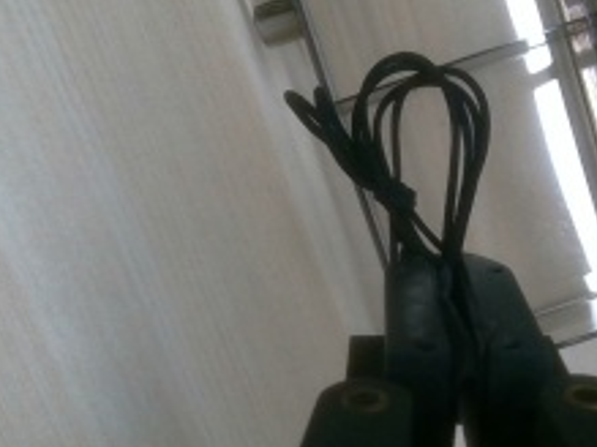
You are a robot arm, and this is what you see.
**For this image, determine the depth of the spot at (47, 415).
A. 3.8 inches
B. 13.9 inches
C. 7.2 inches
D. 26.7 inches**
C

**what is distance of the spot at (342, 374) to the camera
A. 6.9 inches
B. 4.5 inches
C. 10.6 inches
D. 2.9 inches**
A

**what is distance of the spot at (243, 39) to the camera
A. 6.6 inches
B. 3.7 inches
C. 2.1 inches
D. 11.7 inches**
A

**Estimate the real-world distance between the spot at (246, 34) and the spot at (276, 175).
A. 5.4 inches
B. 2.9 inches
C. 1.5 inches
D. 10.3 inches**
C

**I'd like to know the distance between the spot at (243, 39) and the spot at (342, 374).
A. 0.8 inches
B. 1.8 inches
C. 0.4 inches
D. 3.9 inches**
D

**Where along the depth axis is the spot at (222, 53), counting from the camera?
A. 13.5 inches
B. 6.6 inches**
B

